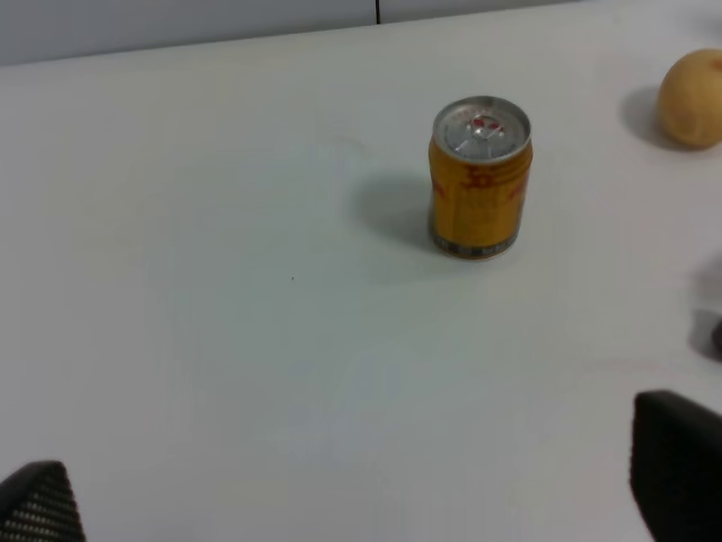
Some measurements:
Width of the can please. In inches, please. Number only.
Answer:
2.3
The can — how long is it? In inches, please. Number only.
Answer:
4.2
